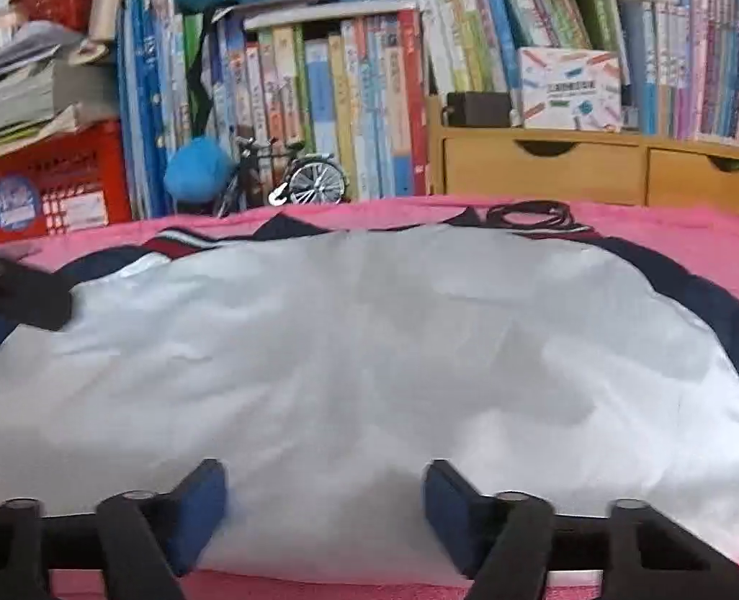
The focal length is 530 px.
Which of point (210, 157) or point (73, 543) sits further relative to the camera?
point (210, 157)

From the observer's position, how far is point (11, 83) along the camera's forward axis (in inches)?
20.10

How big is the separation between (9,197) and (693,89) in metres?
0.89

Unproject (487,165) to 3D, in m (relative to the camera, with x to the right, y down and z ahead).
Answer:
(0.132, -0.150, 0.594)

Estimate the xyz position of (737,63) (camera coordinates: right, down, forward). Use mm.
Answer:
(488, -320, 556)

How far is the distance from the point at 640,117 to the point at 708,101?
0.11 m

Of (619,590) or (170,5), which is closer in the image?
(619,590)

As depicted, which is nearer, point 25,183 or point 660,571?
point 660,571

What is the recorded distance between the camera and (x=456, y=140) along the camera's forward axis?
590 millimetres

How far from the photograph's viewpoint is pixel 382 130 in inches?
24.67

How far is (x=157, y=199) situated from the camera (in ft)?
2.04

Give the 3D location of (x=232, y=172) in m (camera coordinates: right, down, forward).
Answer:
(-0.152, -0.145, 0.598)

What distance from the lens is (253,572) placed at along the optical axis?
0.508ft

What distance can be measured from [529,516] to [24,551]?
0.266ft

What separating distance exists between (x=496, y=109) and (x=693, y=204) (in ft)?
0.88

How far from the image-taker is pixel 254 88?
60.2cm

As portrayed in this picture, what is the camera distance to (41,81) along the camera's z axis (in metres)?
0.50

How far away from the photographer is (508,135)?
22.97 inches

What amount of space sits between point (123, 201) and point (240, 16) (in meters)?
0.26

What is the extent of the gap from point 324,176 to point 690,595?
1.994 ft

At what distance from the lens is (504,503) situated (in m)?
0.09
